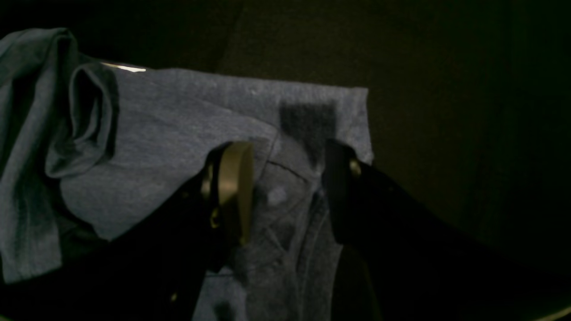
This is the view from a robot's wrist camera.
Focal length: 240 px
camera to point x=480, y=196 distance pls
18.8cm

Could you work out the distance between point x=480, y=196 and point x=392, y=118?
9.2cm

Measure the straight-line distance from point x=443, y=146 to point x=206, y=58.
18.8cm

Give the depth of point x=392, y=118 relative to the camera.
18.5cm

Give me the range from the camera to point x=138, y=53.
16.5cm

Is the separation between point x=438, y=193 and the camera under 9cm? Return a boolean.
false

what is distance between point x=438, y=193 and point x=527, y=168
7.9cm

